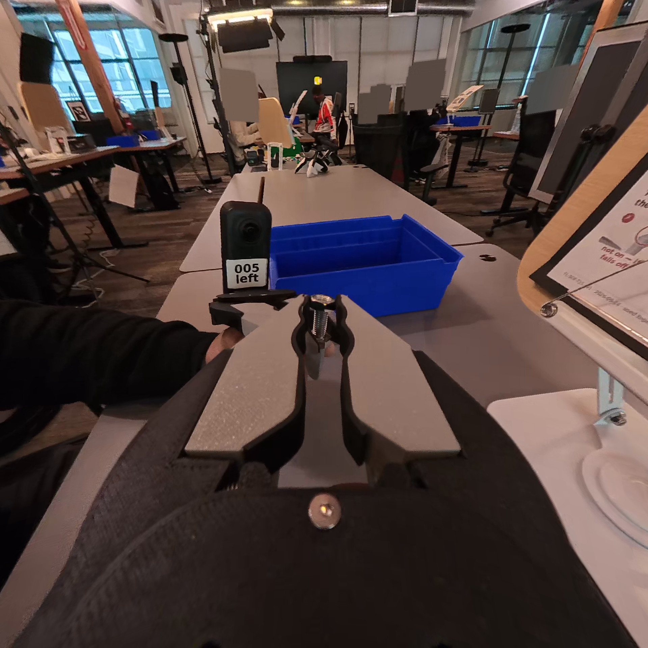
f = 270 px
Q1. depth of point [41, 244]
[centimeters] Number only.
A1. 161.2

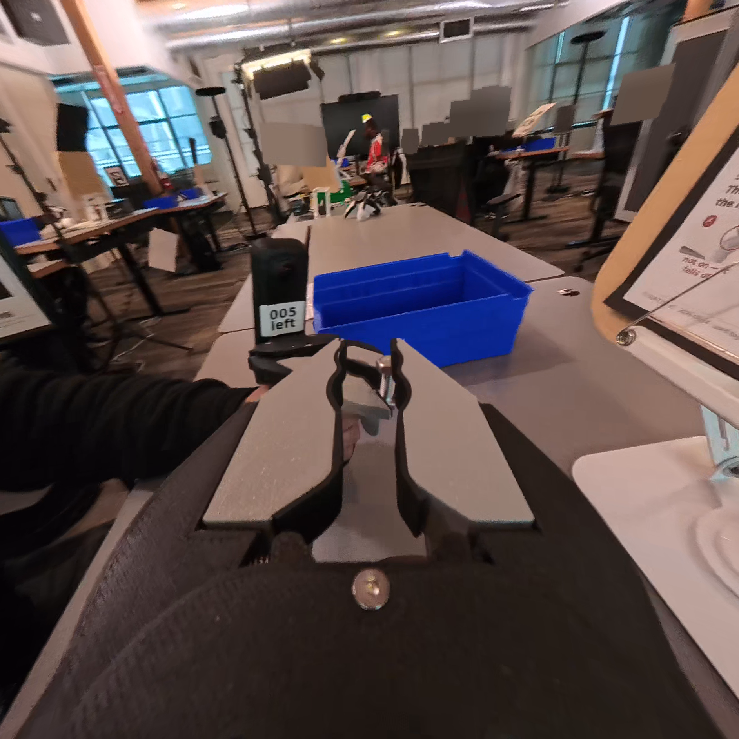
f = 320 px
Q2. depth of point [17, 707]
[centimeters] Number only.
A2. 21.1

